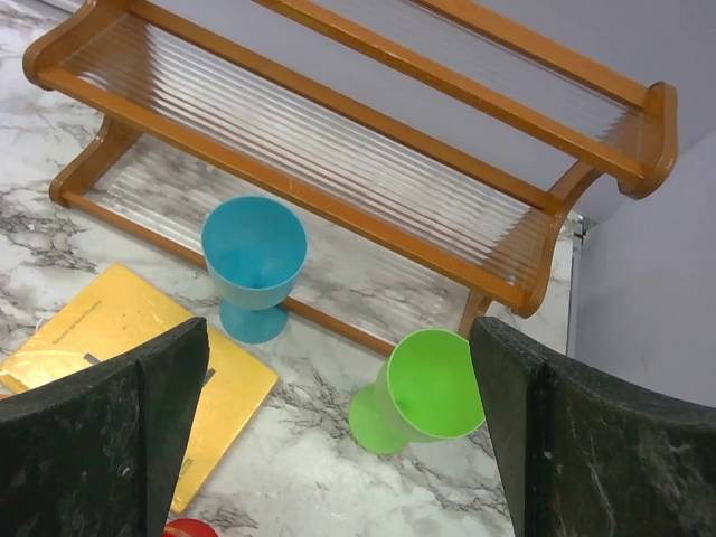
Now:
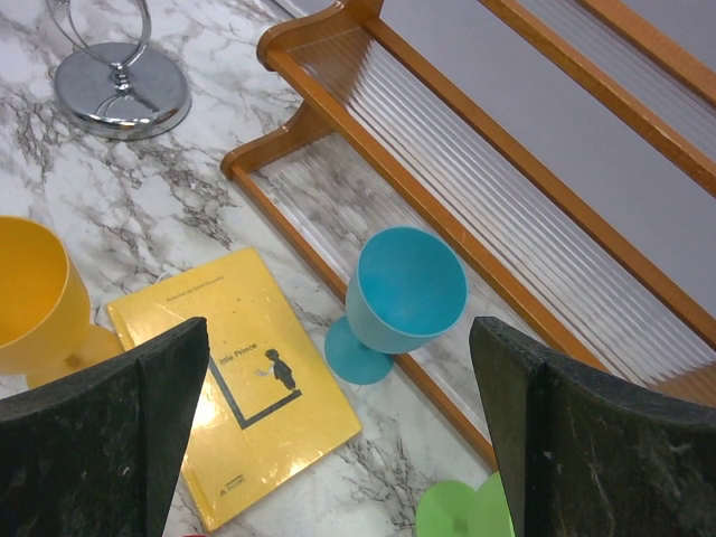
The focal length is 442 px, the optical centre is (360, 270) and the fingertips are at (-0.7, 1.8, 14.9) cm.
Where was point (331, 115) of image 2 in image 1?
[132, 120]
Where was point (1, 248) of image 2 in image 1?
out of view
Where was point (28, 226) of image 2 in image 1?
out of view
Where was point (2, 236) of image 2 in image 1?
out of view
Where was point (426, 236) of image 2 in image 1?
[257, 200]
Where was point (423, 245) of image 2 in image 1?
[257, 208]
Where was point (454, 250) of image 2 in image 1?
[290, 202]
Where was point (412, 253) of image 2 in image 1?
[250, 218]
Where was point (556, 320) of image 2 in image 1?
[406, 235]
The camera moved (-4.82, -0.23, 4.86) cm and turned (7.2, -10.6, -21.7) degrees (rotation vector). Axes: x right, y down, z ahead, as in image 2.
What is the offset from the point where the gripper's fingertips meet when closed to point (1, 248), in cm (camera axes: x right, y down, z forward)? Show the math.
Same point in image 1: out of view, so can't triangulate
Depth ≈ 26.9 cm
Right of the camera ≈ -22.2 cm
Down from the camera ≈ -1.3 cm
From the fingertips = (right, down, depth) − fingertips = (-22.2, -1.3, 26.9) − (-0.7, 1.8, 14.9) = (-21.5, -3.1, 12.0) cm
Is that point where the fingertips would close? no
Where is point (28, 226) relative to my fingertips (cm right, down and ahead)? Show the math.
Same point in image 1: out of view, so can't triangulate
Depth ≈ 26.2 cm
Right of the camera ≈ -20.0 cm
Down from the camera ≈ -2.7 cm
From the fingertips = (right, down, depth) − fingertips = (-20.0, -2.7, 26.2) − (-0.7, 1.8, 14.9) = (-19.3, -4.5, 11.3) cm
Is that point where the fingertips would close? no
